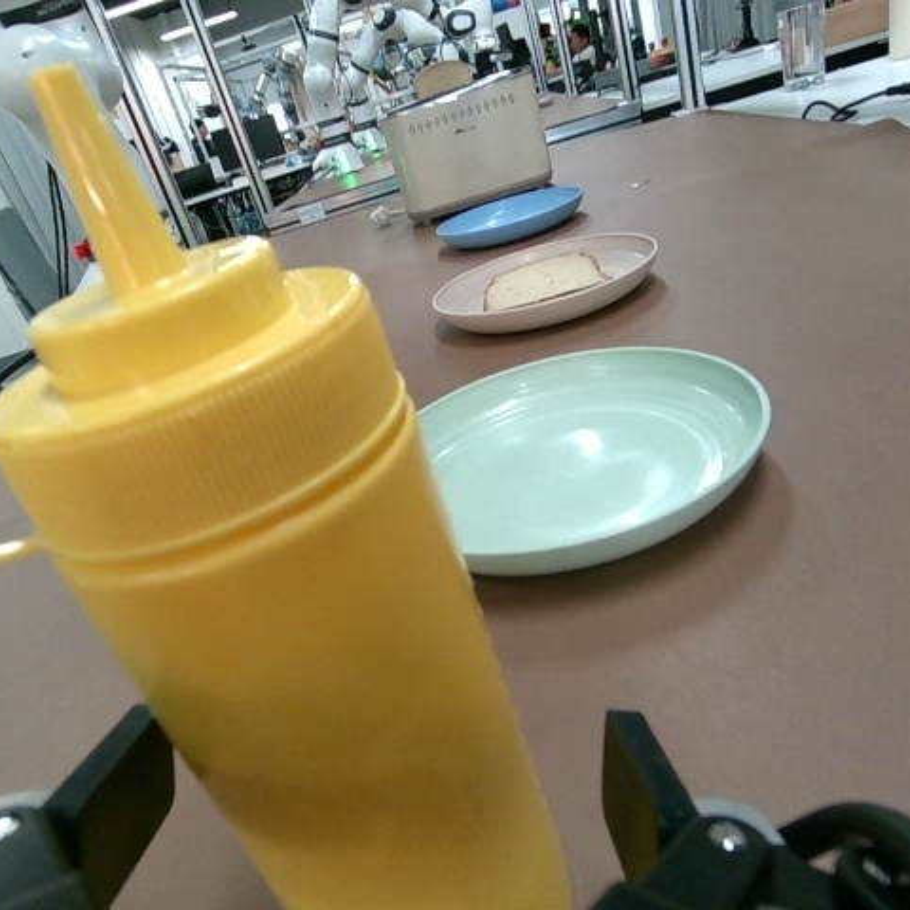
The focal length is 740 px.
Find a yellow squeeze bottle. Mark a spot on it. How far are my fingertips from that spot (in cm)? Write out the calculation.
Where the fingertips would meet: pixel (394, 725), depth ≈ 16.4 cm
Yellow squeeze bottle: pixel (207, 450), depth ≈ 9.1 cm
Ahead = object depth − fingertip depth = 9.1 − 16.4 = -7.3 cm
Right of the fingertips ≈ -1.8 cm
Down from the fingertips ≈ -6.1 cm
Distance = √(ahead² + right² + down²) = √((-7.3)² + (-1.8)² + (-6.1)²) = 9.7 cm
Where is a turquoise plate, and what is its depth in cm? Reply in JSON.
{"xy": [575, 459], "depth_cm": 37.4}
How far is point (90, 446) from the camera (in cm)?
8.9
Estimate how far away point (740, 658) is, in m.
0.237
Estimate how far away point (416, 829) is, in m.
0.128
